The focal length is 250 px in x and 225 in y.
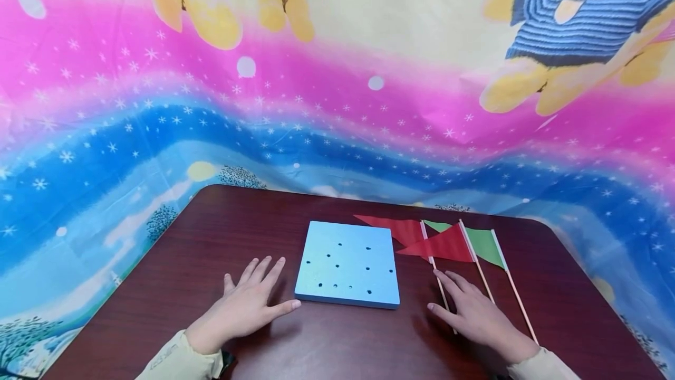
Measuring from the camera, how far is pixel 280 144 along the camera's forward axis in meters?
0.599

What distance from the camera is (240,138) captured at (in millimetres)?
581

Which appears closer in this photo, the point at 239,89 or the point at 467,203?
the point at 239,89

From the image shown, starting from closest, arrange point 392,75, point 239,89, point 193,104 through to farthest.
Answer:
1. point 392,75
2. point 239,89
3. point 193,104

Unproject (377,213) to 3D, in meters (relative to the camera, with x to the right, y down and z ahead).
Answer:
(0.124, 0.073, 0.696)

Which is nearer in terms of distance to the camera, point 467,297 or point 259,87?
point 467,297

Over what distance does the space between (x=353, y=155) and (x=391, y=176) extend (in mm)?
117

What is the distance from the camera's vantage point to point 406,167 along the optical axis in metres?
0.598

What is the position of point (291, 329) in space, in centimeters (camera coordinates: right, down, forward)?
(-7.6, 27.8, 44.3)

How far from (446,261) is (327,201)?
35.4 cm

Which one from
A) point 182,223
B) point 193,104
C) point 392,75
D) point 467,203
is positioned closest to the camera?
point 392,75

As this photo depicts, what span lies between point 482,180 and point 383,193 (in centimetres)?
26.1

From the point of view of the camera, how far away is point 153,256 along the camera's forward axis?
53.9 centimetres

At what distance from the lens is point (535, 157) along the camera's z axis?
587mm

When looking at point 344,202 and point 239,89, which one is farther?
point 344,202

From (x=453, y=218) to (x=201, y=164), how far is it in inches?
28.39

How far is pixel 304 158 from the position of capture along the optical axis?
2.100ft

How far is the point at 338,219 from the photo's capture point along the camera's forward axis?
2.138 ft

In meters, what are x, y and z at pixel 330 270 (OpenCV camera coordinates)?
(-0.006, 0.184, 0.509)

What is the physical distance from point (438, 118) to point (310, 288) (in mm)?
432

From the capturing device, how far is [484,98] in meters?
0.434

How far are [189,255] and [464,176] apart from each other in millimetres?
665

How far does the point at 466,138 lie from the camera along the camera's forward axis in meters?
0.486
